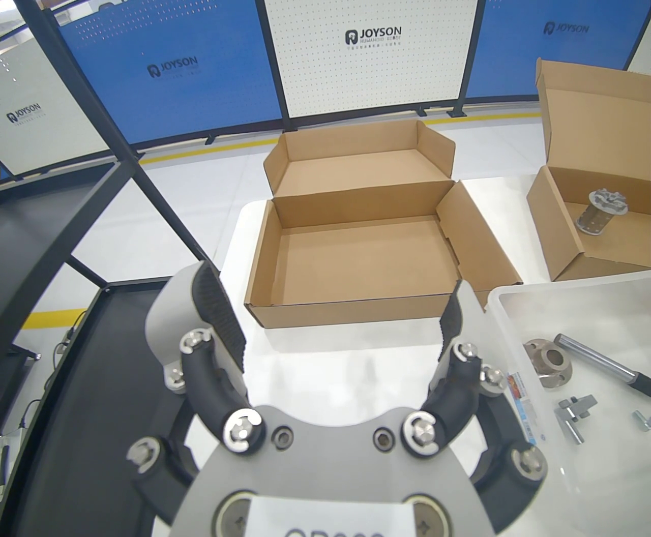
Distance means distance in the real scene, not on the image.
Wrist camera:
The distance from the point at (101, 310) to the point at (366, 15) is 2.1 m.
The point at (366, 15) is more remote from the camera than the point at (101, 310) by 0.8 m.
From the viewpoint, the point at (505, 20) is farther than the point at (98, 419) by approximately 1.0 m.
Depth-wise, of the point at (503, 86) and the point at (461, 205), the nearer is the point at (461, 205).
Relative to the camera, the point at (136, 95) sits at a depth of 1.6 m.
The segment joining the point at (461, 205) and the point at (136, 95) has a length of 2.3 m.
Straight-line distance, the point at (505, 20) to the point at (98, 419): 2.8 m.
